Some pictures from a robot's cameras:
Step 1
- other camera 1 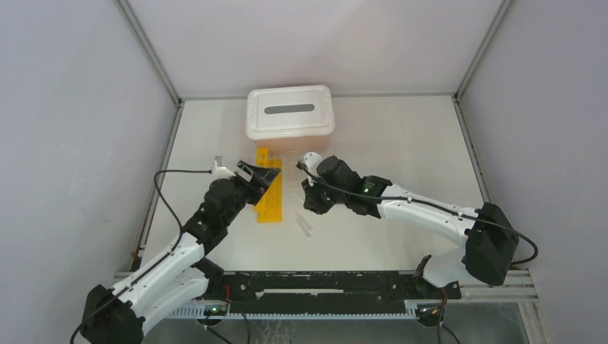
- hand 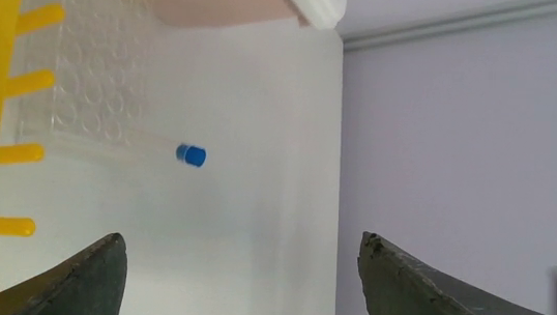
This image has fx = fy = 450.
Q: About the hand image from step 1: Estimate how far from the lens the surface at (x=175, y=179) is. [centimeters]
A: Roughly 39.7 centimeters.
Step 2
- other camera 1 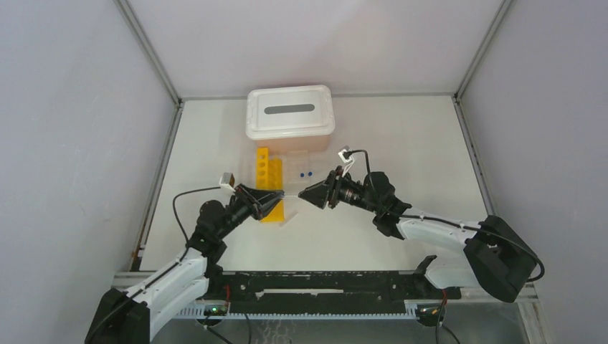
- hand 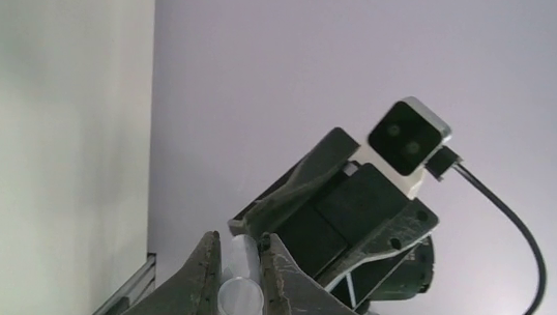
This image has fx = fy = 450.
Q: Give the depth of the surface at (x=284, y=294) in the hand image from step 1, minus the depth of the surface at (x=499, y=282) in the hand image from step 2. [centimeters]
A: -27.2 centimeters.
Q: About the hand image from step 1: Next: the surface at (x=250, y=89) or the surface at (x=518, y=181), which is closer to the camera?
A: The surface at (x=250, y=89).
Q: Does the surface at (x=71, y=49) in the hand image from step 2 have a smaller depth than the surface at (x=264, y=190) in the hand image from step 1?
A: Yes.
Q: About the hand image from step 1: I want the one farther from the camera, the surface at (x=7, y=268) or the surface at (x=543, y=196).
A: The surface at (x=543, y=196).
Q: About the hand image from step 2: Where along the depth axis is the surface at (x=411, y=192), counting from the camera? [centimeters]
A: Roughly 31.8 centimeters.
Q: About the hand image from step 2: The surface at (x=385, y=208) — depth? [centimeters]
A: Roughly 28.5 centimeters.
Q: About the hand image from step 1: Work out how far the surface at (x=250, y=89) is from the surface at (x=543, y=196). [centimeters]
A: Roughly 53.3 centimeters.
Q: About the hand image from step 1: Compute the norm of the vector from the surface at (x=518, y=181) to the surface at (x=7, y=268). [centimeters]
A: Roughly 77.3 centimeters.
